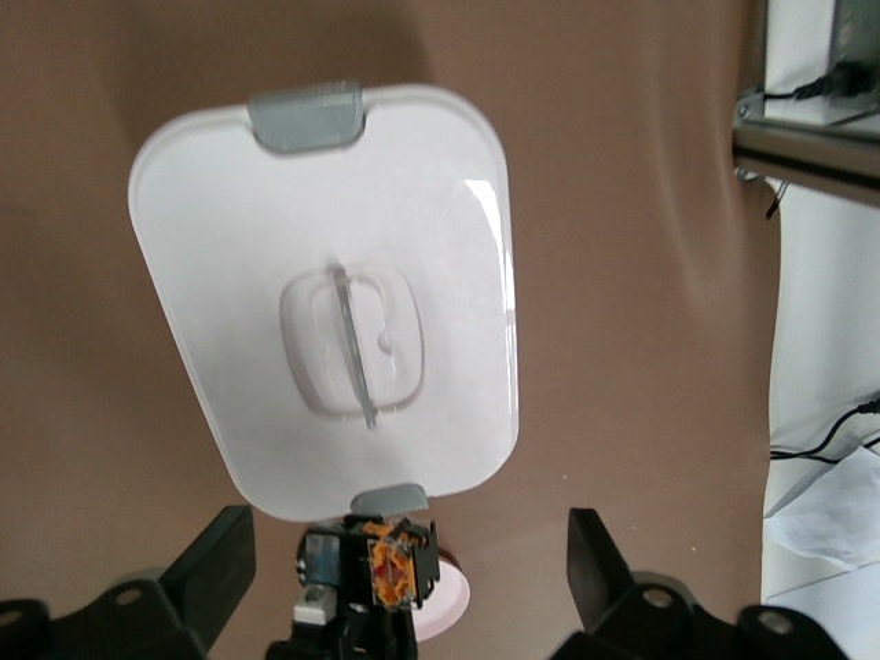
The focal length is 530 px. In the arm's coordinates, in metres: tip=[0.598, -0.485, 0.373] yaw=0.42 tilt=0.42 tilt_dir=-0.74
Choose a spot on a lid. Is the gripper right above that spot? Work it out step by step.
Lid: pixel (332, 267)
Spot straight below the gripper: (367, 278)
Gap right in the picture ~ -0.023 m
Gap up in the picture ~ 0.010 m
Picture right, in the arm's axes = (cos(yaw), sin(yaw)) = (cos(0.42), sin(0.42)) = (0.913, 0.408)
Picture up, in the arm's axes = (-sin(yaw), cos(yaw)) = (-0.408, 0.913)
Move = gap right * picture right + gap up * picture up = -0.023 * (0.913, 0.408) + 0.010 * (-0.408, 0.913) = (-0.025, 0.000) m
Goal = tip + move = (0.598, -0.485) + (-0.025, 0.000) = (0.573, -0.485) m
Distance to move = sqrt((-0.025)**2 + 0.000**2) = 0.025 m
Lined up (within 0.02 m)? 0.025 >= 0.02, so no
